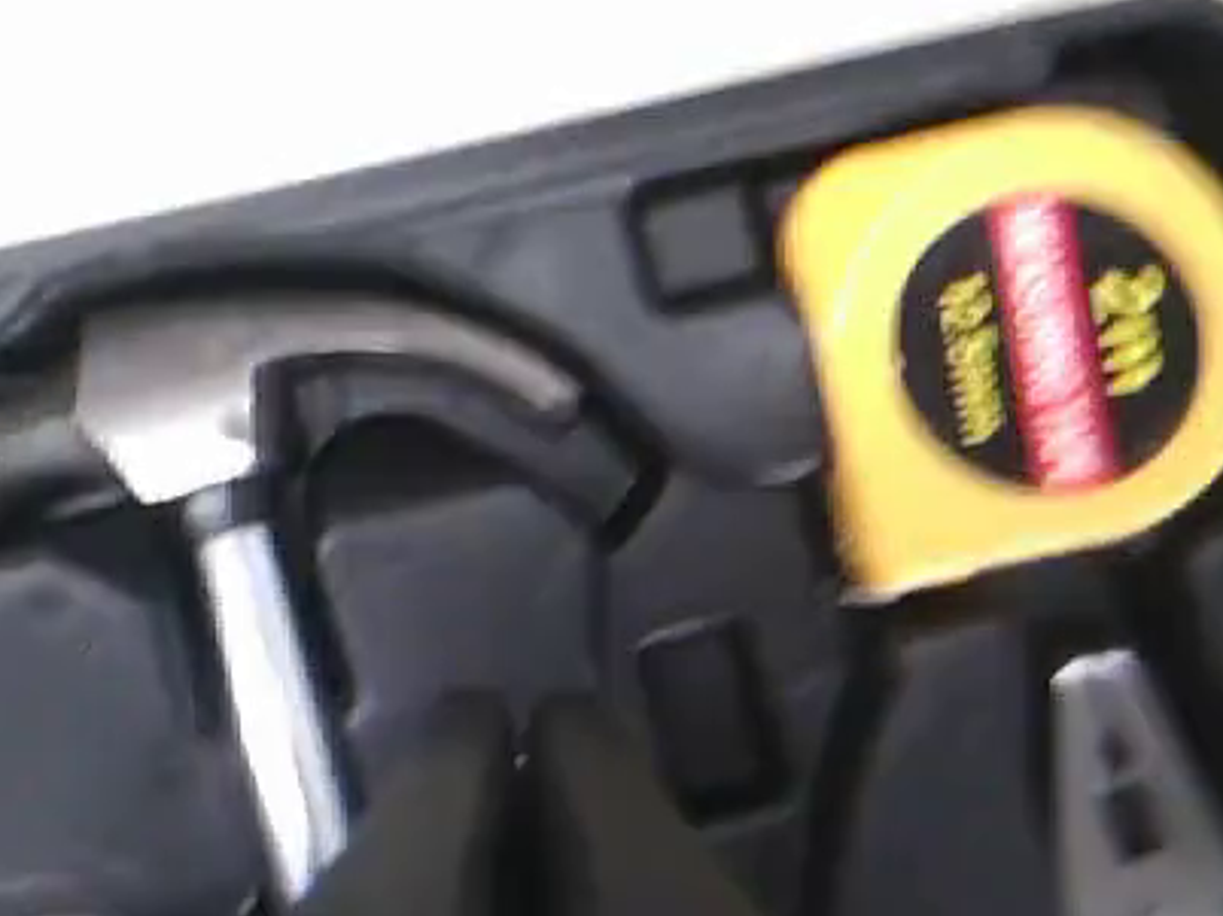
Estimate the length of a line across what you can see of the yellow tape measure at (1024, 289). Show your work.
Physical size ≈ 5.6 cm
Opposite edges: (986, 117), (1084, 550)
Size in pixels = sqrt((1084 - 986)^2 + (550 - 117)^2) = 444 px
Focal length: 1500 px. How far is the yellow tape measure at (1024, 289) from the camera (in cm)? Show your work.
Distance = focal length * physical size / size in pixels = 1500 * 5.6 / 444 = 18.9 cm
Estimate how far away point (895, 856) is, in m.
0.193
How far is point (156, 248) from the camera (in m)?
0.187
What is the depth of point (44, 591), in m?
0.181
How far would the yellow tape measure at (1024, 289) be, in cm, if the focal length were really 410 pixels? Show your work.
Distance = focal length * physical size / size in pixels = 410 * 5.6 / 444 = 5.2 cm
